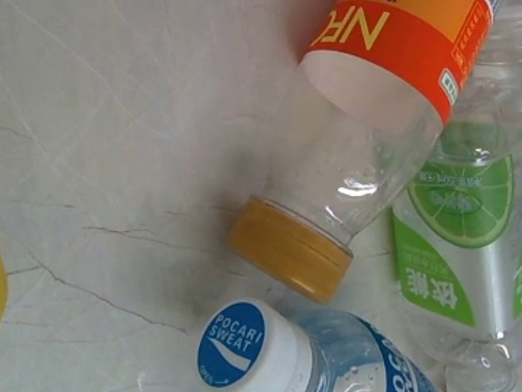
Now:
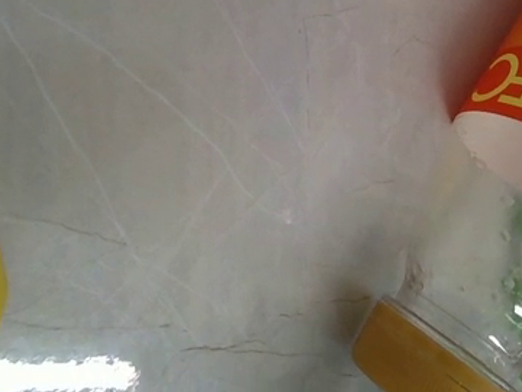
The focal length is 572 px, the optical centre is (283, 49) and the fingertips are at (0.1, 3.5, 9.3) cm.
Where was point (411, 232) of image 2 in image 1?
[272, 153]
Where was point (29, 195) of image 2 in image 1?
out of view
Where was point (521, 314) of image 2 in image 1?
[351, 194]
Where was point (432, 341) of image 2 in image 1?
[286, 218]
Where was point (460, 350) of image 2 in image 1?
[306, 221]
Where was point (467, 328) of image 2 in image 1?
[312, 207]
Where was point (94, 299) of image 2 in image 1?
[12, 178]
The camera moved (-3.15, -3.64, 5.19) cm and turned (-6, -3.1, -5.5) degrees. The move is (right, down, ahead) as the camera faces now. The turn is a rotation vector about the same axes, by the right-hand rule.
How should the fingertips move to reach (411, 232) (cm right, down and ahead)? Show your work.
Match in image 1: (272, 153)
Lens distortion: small
With the camera's turn undone = (272, 153) rotated by (6, 3.1, 5.5) degrees = (296, 92)
Parallax in y = 92 − 232 = -140 px
Pixels from centre = 92 − 49 = 43 px
Depth = (focal length × move down − pixels from centre × move ahead) ÷ parallax = (572 × (-3.64) − 43 × 5.19) ÷ (-140) = (-2082.08 − 223.17) ÷ (-140) = -2305.25 ÷ (-140) = 16.5 cm
Right of the camera = (x − centre x) × depth ÷ focal length = (411 − 283) × 16.5 ÷ 572 = 3.7 cm
Down from the camera = (y − centre y) × depth ÷ focal length = (232 − 49) × 16.5 ÷ 572 = 5.3 cm
Offset = (right, down, depth) − fingertips = (3.7, 5.3, 16.5) − (0.1, 3.5, 9.3) = (3.6, 1.8, 7.2) cm
Would the fingertips close on that exact spot? no
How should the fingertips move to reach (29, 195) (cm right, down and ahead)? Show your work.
Match in image 1: out of view, so can't triangulate
Depth ≈ 9.8 cm
Right of the camera = (x − centre x) × depth ÷ focal length = (29 − 283) × 9.8 ÷ 572 = -4.4 cm
Down from the camera = (y − centre y) × depth ÷ focal length = (195 − 49) × 9.8 ÷ 572 = 2.5 cm
Offset = (right, down, depth) − fingertips = (-4.4, 2.5, 9.8) − (0.1, 3.5, 9.3) = (-4.5, -1.0, 0.5) cm
Would the fingertips close on that exact spot? maybe
